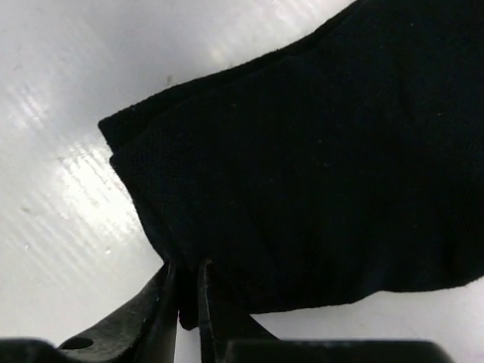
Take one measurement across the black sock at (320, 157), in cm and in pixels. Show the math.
Actual span ≈ 9.7 cm
Opposite edges: (303, 40), (342, 302)
Span in the image = √((342 - 303)² + (302 - 40)²) = 265 px
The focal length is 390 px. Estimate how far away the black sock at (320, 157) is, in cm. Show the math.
Distance = focal length × actual span / span in the image = 390 × 9.7 / 265 = 14.3 cm
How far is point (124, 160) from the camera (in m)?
0.145
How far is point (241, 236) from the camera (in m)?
0.144
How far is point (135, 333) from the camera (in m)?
0.082
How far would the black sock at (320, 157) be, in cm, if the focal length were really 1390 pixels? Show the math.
Distance = focal length × actual span / span in the image = 1390 × 9.7 / 265 = 50.9 cm
